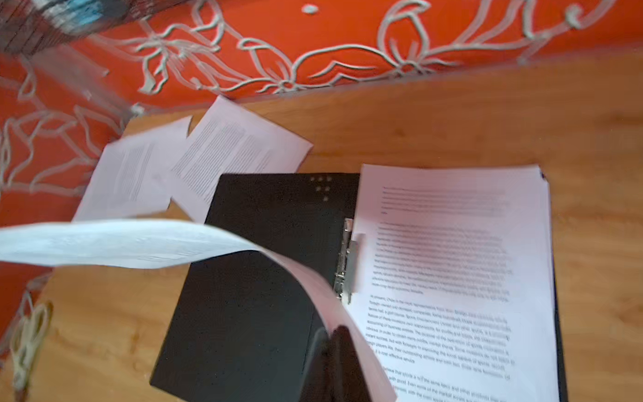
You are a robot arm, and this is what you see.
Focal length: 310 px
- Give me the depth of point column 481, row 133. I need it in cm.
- roughly 38.8 cm
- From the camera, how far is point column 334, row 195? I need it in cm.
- roughly 45.1 cm
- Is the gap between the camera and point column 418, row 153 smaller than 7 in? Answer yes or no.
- no
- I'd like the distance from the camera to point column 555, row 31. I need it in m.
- roughly 0.367 m
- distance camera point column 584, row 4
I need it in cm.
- roughly 33.2 cm
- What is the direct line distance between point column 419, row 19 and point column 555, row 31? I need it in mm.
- roughly 172 mm
